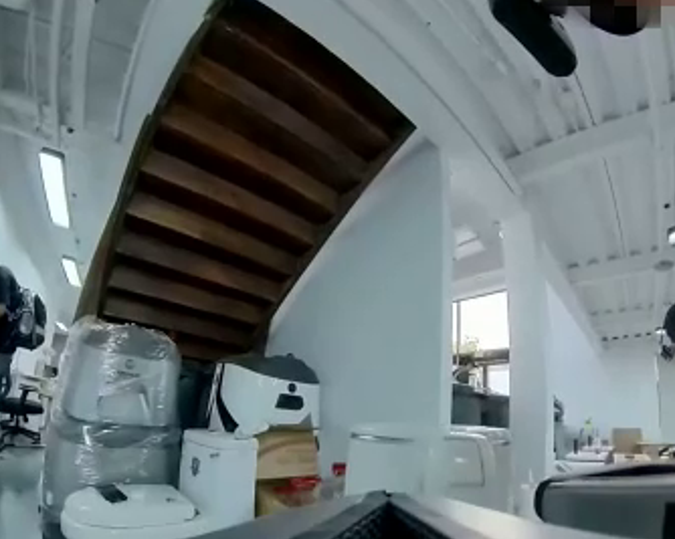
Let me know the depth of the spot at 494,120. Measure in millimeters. 1770 mm
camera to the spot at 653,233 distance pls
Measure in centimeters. 209.4 cm
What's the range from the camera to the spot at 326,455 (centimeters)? 154.0 cm
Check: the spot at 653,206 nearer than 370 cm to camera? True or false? true
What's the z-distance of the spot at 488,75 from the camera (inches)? 60.3 in
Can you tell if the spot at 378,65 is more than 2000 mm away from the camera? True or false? false
